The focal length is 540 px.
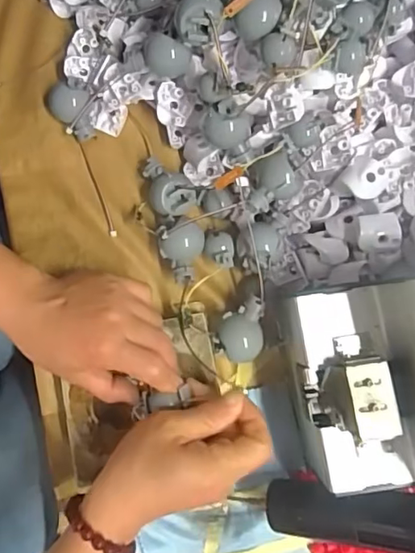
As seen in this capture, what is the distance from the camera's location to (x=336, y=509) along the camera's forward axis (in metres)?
0.383

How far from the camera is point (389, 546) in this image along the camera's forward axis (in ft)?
1.204

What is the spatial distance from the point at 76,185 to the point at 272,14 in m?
0.212

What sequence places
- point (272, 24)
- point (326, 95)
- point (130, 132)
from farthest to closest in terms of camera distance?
point (130, 132) → point (326, 95) → point (272, 24)

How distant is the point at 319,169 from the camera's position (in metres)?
0.416

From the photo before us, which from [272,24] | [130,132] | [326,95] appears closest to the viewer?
[272,24]

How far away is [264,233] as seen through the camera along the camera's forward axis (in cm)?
41.6

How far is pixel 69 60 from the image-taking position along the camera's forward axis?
0.438 m

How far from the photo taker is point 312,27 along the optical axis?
1.207 ft

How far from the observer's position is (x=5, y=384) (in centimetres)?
52.5

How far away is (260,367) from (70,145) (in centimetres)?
24.4

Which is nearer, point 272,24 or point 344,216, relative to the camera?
point 272,24

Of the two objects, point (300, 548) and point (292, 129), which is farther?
point (300, 548)

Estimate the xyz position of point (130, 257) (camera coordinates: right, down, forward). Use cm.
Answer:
(-6.4, -1.7, 44.9)

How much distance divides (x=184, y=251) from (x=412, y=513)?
22.2 cm

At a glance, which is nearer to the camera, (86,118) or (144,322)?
(144,322)

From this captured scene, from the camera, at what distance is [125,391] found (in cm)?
39.4

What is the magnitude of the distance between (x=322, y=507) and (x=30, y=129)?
1.195 feet

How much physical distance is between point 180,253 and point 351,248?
134 mm

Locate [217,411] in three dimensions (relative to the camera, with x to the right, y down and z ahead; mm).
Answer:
(6, 84, 364)

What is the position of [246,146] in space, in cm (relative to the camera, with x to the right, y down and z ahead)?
(3.1, -10.2, 41.2)

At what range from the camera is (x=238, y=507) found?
17.30 inches

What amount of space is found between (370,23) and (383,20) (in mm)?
13
